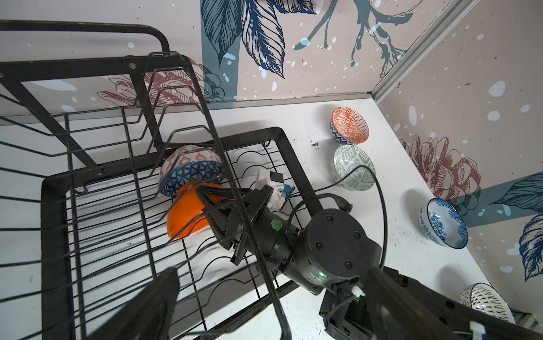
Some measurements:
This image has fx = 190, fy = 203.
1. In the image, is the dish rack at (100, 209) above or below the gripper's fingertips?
Above
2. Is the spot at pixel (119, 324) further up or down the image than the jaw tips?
Down
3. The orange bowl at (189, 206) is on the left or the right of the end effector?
left
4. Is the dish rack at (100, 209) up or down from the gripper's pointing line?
down
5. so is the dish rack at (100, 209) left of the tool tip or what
Yes
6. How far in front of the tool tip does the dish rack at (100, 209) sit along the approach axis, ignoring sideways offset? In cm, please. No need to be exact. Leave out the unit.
20
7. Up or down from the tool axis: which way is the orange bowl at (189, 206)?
down
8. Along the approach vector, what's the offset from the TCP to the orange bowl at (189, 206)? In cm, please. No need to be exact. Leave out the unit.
16
